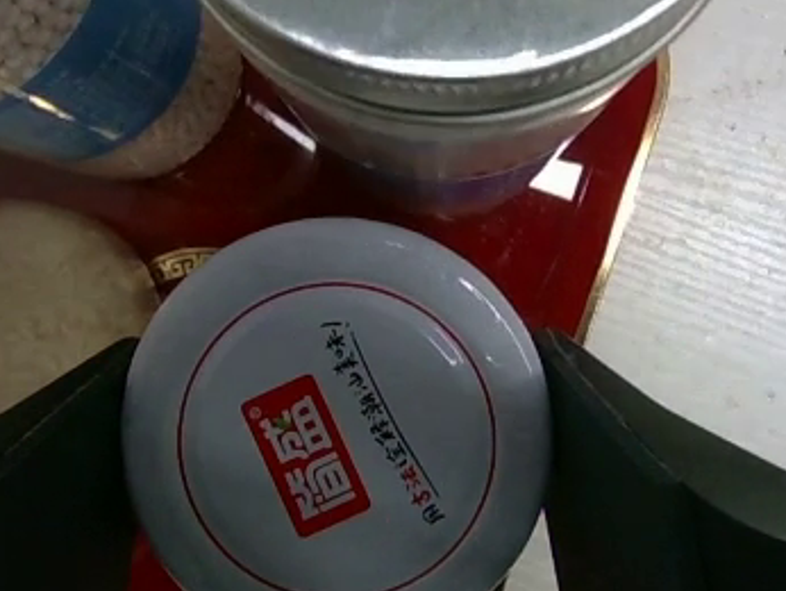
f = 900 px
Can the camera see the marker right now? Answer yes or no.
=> No.
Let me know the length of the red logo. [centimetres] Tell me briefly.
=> Around 2.0 centimeters long.
